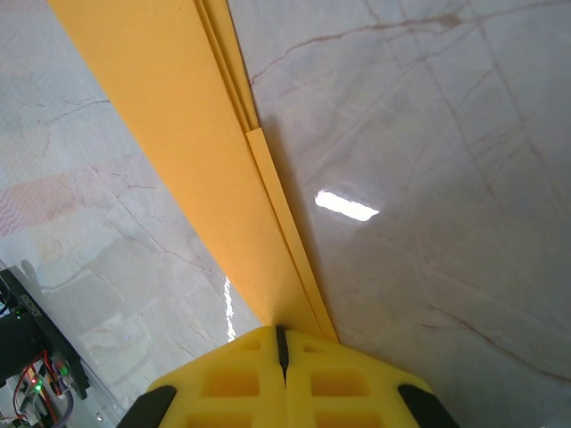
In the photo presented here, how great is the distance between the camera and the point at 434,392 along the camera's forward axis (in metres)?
0.068

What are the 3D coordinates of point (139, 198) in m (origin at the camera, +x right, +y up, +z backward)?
(-0.048, 0.006, -0.120)

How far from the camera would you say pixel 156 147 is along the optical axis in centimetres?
9.6

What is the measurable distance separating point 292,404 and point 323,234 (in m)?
0.031

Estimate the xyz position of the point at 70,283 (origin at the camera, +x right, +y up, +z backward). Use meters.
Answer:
(-0.146, -0.048, -0.241)

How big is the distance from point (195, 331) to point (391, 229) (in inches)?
3.79

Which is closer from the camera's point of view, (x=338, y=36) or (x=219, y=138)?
(x=338, y=36)

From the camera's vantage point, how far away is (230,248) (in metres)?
0.091

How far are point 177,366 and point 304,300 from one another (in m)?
0.108

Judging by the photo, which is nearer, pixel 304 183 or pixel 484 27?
pixel 484 27

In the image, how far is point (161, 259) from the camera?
4.97 inches

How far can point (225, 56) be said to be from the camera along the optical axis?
6.8 centimetres

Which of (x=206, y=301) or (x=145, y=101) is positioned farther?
(x=206, y=301)

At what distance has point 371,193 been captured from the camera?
6.0cm

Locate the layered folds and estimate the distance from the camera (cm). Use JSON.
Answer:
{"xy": [284, 226], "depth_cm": 7.5}

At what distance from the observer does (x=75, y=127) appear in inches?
5.20

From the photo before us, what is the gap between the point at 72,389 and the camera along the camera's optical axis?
0.385m

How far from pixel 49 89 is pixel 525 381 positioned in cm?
17.0
